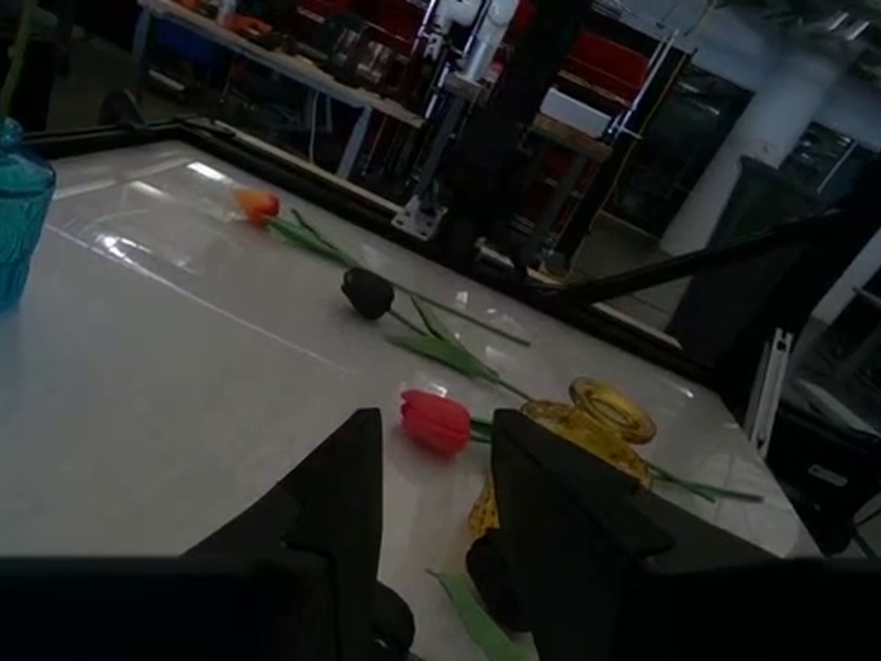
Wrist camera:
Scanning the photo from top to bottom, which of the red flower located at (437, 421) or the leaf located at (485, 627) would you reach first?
The red flower

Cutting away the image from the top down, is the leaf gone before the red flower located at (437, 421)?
No

